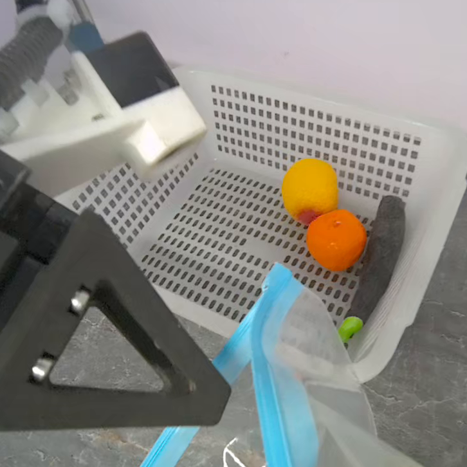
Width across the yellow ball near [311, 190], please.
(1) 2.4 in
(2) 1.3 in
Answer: 1
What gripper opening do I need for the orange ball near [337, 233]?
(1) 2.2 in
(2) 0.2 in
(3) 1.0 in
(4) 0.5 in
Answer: 1
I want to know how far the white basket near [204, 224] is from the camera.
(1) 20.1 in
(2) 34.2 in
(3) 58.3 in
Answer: 1
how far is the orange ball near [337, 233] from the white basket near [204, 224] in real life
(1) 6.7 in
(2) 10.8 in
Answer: 1
